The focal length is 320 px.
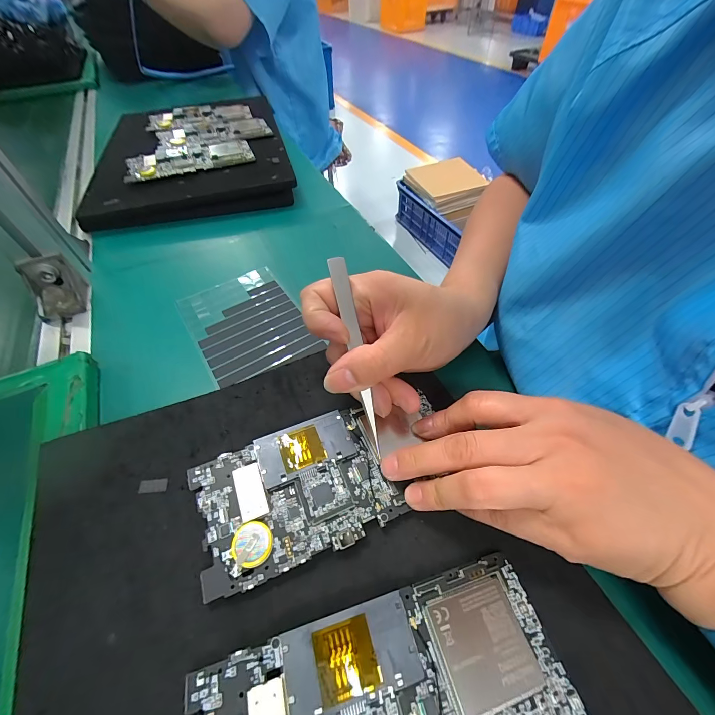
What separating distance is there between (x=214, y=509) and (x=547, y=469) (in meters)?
0.170

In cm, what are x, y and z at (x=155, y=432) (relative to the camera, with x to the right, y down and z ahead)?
(-13.0, 4.8, 20.8)

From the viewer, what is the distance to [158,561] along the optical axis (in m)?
0.165

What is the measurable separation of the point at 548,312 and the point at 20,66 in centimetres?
102.9

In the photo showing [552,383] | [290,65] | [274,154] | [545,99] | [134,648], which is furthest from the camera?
[290,65]

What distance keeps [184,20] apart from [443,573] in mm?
935

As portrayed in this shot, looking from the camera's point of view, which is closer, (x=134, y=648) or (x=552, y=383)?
(x=134, y=648)

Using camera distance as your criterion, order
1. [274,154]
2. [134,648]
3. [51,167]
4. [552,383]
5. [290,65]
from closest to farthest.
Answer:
[134,648] → [552,383] → [274,154] → [51,167] → [290,65]

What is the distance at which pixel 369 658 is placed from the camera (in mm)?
141

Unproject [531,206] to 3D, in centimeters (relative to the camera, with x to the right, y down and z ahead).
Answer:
(12.2, -10.5, 22.6)

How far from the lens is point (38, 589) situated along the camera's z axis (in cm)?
15.1

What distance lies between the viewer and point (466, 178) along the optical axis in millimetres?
1464

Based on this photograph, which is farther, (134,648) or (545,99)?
(545,99)

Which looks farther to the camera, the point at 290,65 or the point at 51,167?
the point at 290,65

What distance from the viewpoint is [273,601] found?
160 millimetres

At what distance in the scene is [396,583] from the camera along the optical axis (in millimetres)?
164

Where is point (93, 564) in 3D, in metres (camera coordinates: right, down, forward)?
(-0.130, 0.102, 0.160)

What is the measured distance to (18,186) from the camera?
10.17 inches

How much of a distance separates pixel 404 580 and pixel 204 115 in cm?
63.6

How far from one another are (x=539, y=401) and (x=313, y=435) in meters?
0.131

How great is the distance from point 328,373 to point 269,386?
0.245 feet

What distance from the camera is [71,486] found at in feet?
0.593

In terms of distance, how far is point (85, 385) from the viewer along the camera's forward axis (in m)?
0.232
